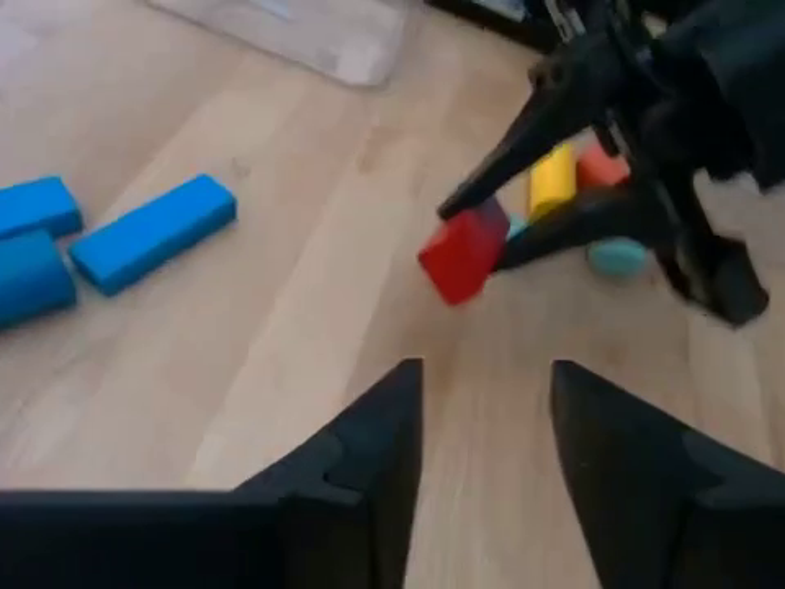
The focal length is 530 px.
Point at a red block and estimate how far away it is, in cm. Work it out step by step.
Position in the image: (462, 256)
Opposite edges: (443, 223), (492, 272)
Apparent size = sqrt((492 - 443)^2 + (272 - 223)^2) = 69 px
Physical size: about 2.7 cm
Depth = focal length * physical size / apparent size = 530 * 2.7 / 69 = 20.7 cm
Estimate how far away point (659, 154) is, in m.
0.20
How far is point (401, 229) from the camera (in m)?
0.31
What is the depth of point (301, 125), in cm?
33.3
